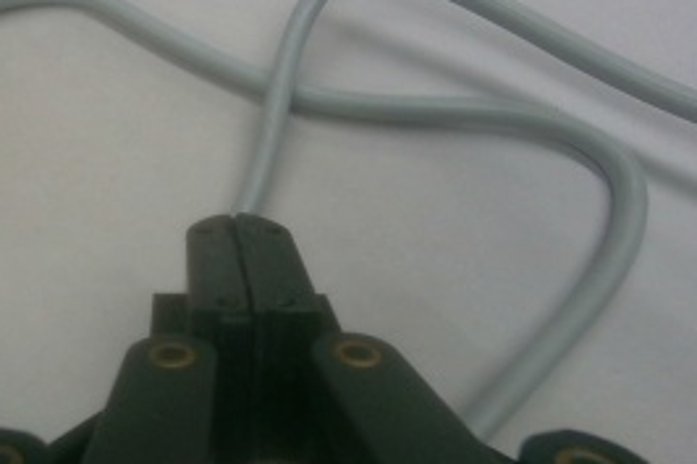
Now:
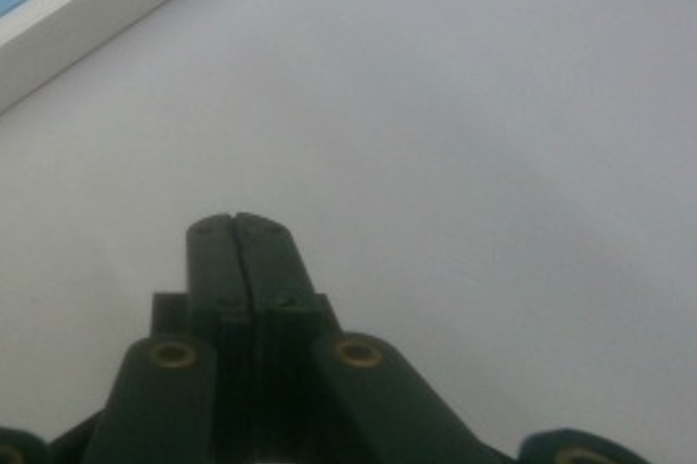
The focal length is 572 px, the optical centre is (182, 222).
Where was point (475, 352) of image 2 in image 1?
out of view
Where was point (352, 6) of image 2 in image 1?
out of view
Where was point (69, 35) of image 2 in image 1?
out of view
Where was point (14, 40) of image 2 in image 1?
out of view
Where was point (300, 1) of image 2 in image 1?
out of view
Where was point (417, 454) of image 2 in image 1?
on the gripper
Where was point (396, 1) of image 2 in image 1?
out of view
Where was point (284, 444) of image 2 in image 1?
on the gripper
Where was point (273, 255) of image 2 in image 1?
on the gripper
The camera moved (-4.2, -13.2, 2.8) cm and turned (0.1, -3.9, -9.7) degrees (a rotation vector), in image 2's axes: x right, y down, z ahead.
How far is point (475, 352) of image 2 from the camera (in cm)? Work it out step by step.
Same point in image 1: out of view, so can't triangulate
Estimated depth ≈ 16.5 cm
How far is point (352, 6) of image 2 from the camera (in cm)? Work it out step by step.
Same point in image 1: out of view, so can't triangulate
Estimated depth ≈ 21.5 cm
